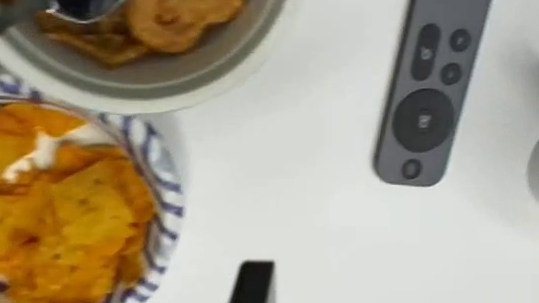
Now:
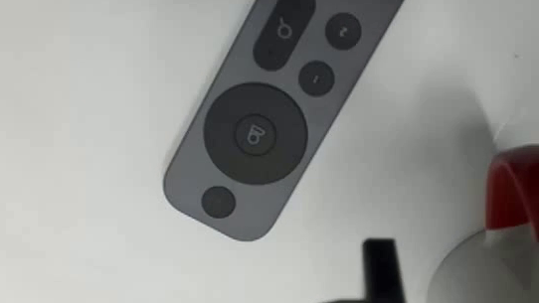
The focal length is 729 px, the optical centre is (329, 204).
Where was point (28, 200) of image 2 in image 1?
[280, 209]
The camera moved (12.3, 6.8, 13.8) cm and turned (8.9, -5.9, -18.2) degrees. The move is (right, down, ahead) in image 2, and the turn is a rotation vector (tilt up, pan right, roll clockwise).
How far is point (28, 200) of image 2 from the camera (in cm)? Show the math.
Match in image 1: (280, 209)
Lens distortion: small
Corrected for the turn = (280, 209) rotated by (-8.9, 5.9, 18.2) degrees = (337, 317)
Disparity in x = 337 - 28 = 309 px
Pixels from centre = 337 - 329 = 8 px
Depth = (focal length * move right - pixels from centre * move ahead) / disparity = (729 * 12.3 - 8 * 13.8) / 309 = (8966.7 - 110.4) / 309 = 8856.3 / 309 = 28.7 cm
